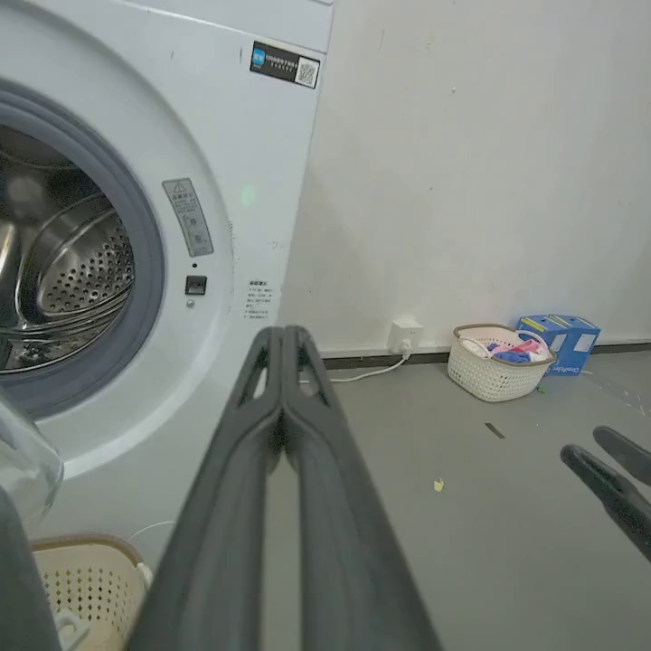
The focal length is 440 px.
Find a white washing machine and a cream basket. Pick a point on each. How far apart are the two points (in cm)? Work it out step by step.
White washing machine: at (70, 134), depth ~ 37.2 cm
Cream basket: at (500, 381), depth ~ 127.7 cm
Difference across the image ~ 86.0 cm
Depth difference = 127.7 - 37.2 = 90.5 cm
Total distance = sqrt(difference across the image**2 + depth difference**2) = sqrt(86.0**2 + 90.5**2) = 124.8 cm
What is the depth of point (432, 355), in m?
1.469
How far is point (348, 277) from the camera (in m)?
1.204
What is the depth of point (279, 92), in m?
0.404
